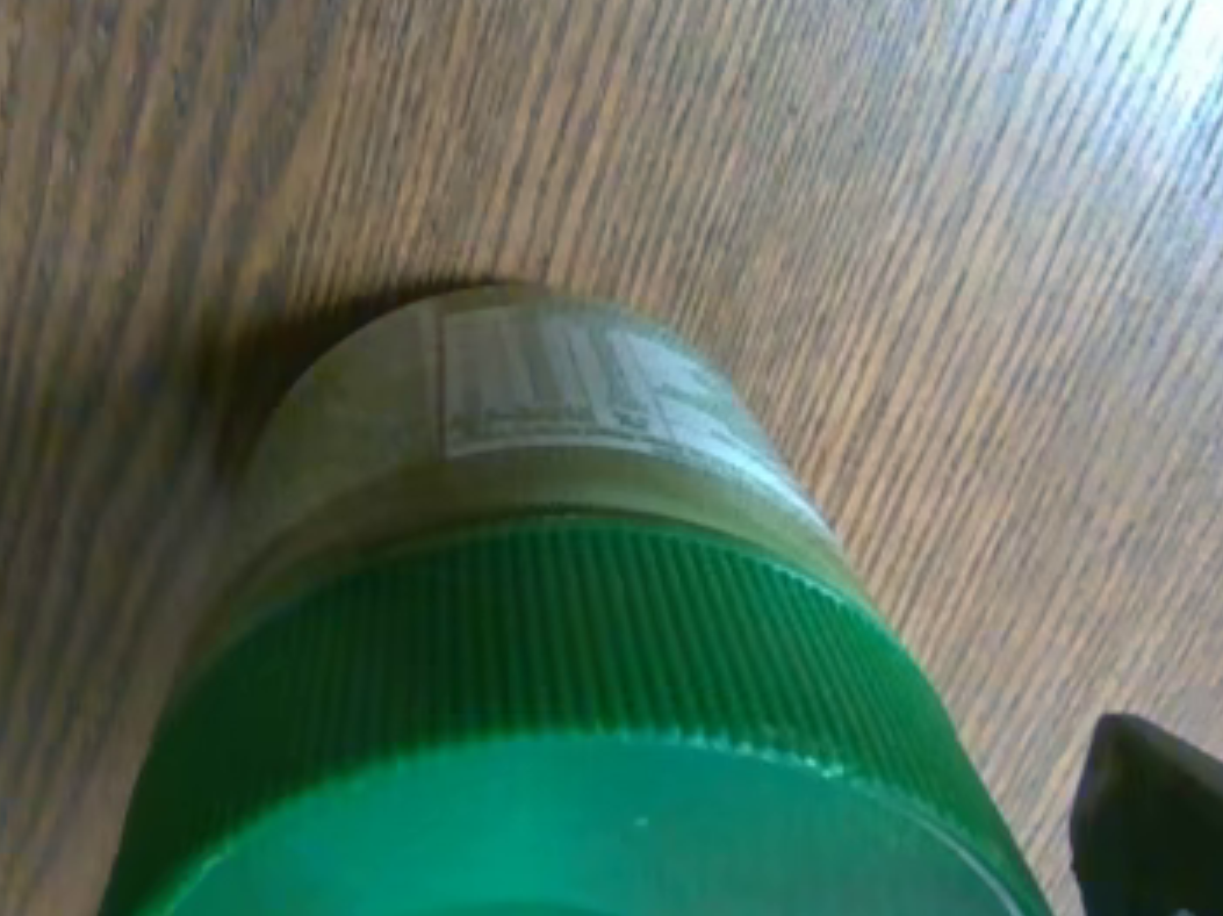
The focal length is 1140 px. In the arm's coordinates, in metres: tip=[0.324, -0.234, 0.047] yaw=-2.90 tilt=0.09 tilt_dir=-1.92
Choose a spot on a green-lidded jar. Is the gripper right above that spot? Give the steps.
Green-lidded jar: at (559, 761)
Going straight down, the gripper lands at: (479, 481)
Error right in the image ≈ 0.002 m
Error up in the image ≈ 0.024 m (measured parallel to the ground, though from here the point appears below the landing spot)
Image right, in the arm's axes = (cos(yaw), sin(yaw)) = (cos(-2.90), sin(-2.90)) = (-0.971, -0.239)
Image up, in the arm's axes = (-sin(yaw), cos(yaw)) = (0.239, -0.971)
Move = error right × image right + error up × image up = 0.002 × (-0.971, -0.239) + 0.024 × (0.239, -0.971) = (0.004, -0.024) m
New position = tip + move = (0.324, -0.234) + (0.004, -0.024) = (0.328, -0.258) m
Distance to move = √(0.004² + (-0.024)²) = 0.024 m
Lined up (within 0.02 m)? 0.024 ≥ 0.02, so no
